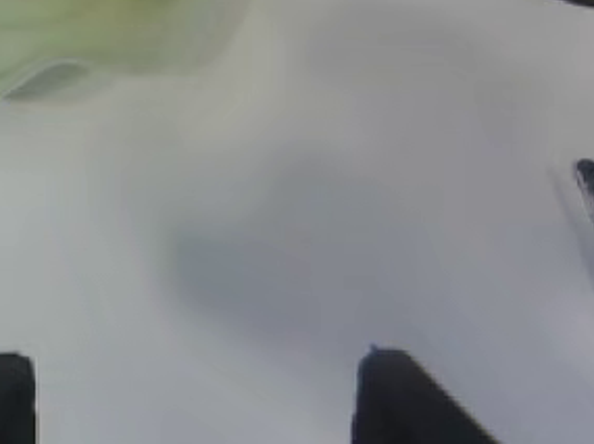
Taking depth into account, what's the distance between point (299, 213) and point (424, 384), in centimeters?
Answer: Around 27.5cm.
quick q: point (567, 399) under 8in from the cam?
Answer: No.
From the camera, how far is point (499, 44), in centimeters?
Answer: Around 42.9cm.
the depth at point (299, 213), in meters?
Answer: Around 0.386m.
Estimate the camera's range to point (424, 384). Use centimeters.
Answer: Around 11.3cm.
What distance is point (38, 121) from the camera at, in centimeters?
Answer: Around 38.5cm.
